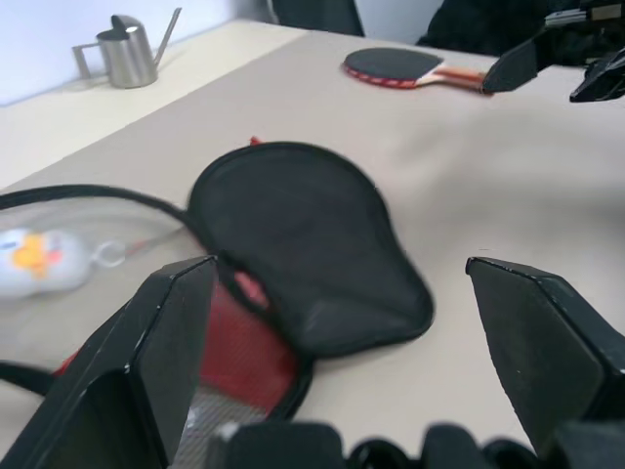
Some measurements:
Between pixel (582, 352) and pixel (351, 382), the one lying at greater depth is pixel (351, 382).
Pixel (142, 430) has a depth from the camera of 0.063 meters.
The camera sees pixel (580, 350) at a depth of 0.063 meters.
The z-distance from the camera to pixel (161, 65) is 0.681 meters.
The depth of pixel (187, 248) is 0.325 meters.
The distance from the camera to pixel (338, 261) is 0.300 meters.
